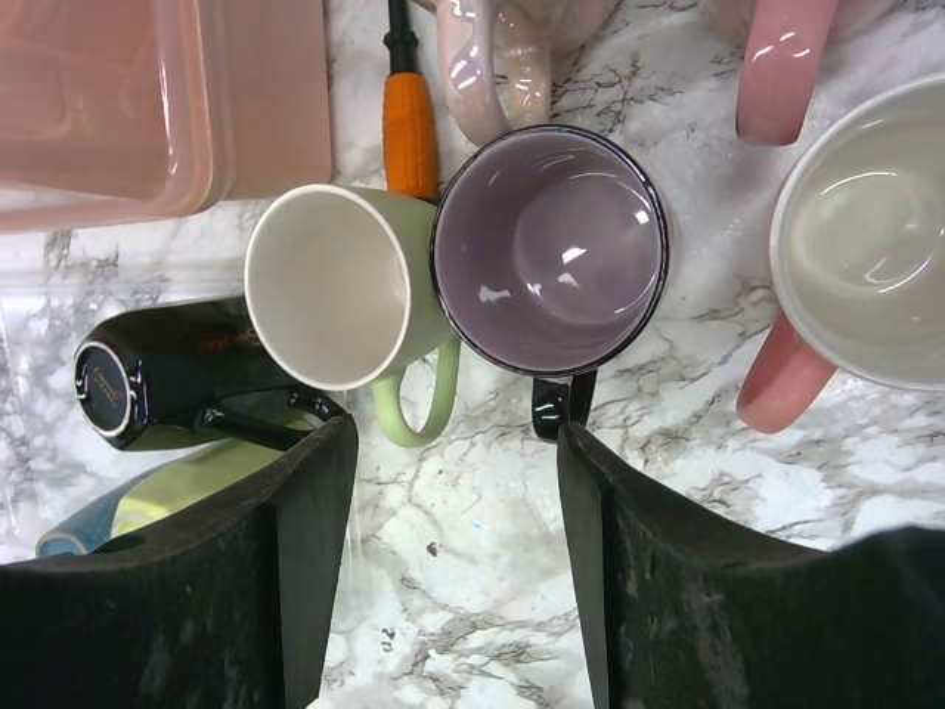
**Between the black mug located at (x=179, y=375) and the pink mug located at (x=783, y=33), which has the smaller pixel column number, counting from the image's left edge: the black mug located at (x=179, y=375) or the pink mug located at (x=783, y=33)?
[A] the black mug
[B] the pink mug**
A

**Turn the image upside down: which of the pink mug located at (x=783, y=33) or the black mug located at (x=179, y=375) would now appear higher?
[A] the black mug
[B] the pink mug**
A

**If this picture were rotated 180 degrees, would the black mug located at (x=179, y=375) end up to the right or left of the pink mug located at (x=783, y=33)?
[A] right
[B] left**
A

